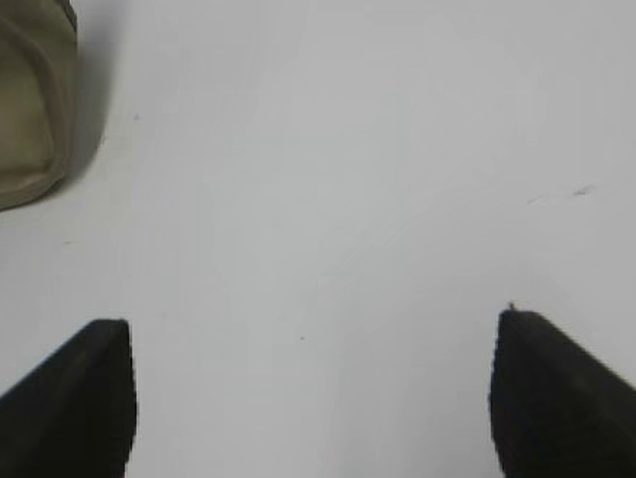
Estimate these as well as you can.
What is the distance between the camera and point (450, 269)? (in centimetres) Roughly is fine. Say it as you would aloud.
thirty-seven centimetres
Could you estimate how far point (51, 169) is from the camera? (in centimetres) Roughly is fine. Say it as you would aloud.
forty-two centimetres
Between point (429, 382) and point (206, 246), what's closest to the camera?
point (429, 382)
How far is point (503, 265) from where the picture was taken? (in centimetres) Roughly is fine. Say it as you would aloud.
thirty-six centimetres
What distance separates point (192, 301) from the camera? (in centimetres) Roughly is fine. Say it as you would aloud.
thirty-eight centimetres
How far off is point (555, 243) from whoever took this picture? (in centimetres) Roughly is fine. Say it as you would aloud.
thirty-seven centimetres
